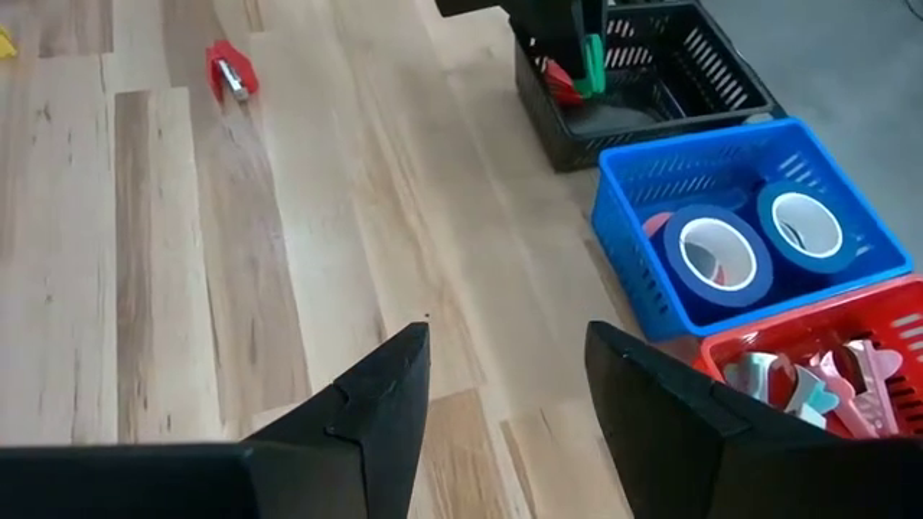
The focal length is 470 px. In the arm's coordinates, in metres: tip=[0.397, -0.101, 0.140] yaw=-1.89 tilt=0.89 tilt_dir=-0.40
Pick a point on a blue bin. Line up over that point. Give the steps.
Blue bin: pixel (700, 167)
Where the gripper would land: (462, 444)
Error right in the image ≈ 0.151 m
Error up in the image ≈ 0.167 m
Image right, in the arm's axes = (cos(yaw), sin(yaw)) = (cos(-1.89), sin(-1.89)) = (-0.314, -0.949)
Image up, in the arm's axes = (-sin(yaw), cos(yaw)) = (0.949, -0.314)
Move = error right · image right + error up · image up = 0.151 · (-0.314, -0.949) + 0.167 · (0.949, -0.314) = (0.111, -0.196) m
Target = tip + move = (0.397, -0.101) + (0.111, -0.196) = (0.508, -0.297) m
Distance to move = √(0.111² + (-0.196)²) = 0.225 m
Lined up before the move (within 0.02 m)? 0.225 ≥ 0.02, so no
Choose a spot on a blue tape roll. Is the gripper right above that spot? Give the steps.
Blue tape roll: pixel (703, 229)
Where the gripper would land: (462, 444)
Error right in the image ≈ 0.127 m
Error up in the image ≈ 0.105 m
Image right, in the arm's axes = (cos(yaw), sin(yaw)) = (cos(-1.89), sin(-1.89)) = (-0.314, -0.949)
Image up, in the arm's axes = (-sin(yaw), cos(yaw)) = (0.949, -0.314)
Move = error right · image right + error up · image up = 0.127 · (-0.314, -0.949) + 0.105 · (0.949, -0.314) = (0.060, -0.153) m
Target = tip + move = (0.397, -0.101) + (0.060, -0.153) = (0.457, -0.254) m
Distance to move = √(0.060² + (-0.153)²) = 0.164 m
Lined up (within 0.02 m)? 0.164 ≥ 0.02, so no
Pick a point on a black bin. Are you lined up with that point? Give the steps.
Black bin: pixel (681, 78)
Where the gripper would land: (462, 444)
Error right in the image ≈ 0.167 m
Error up in the image ≈ 0.269 m
Image right, in the arm's axes = (cos(yaw), sin(yaw)) = (cos(-1.89), sin(-1.89)) = (-0.314, -0.949)
Image up, in the arm's axes = (-sin(yaw), cos(yaw)) = (0.949, -0.314)
Move = error right · image right + error up · image up = 0.167 · (-0.314, -0.949) + 0.269 · (0.949, -0.314) = (0.203, -0.243) m
Target = tip + move = (0.397, -0.101) + (0.203, -0.243) = (0.600, -0.344) m
Distance to move = √(0.203² + (-0.243)²) = 0.317 m
Lined up (within 0.02 m)? 0.317 ≥ 0.02, so no
